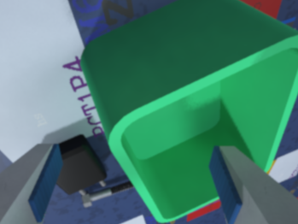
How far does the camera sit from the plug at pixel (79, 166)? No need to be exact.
Roughly 16 cm.
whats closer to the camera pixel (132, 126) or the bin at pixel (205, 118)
Pixel (132, 126) is nearer.
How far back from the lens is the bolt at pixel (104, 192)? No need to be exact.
It's 21 cm away.
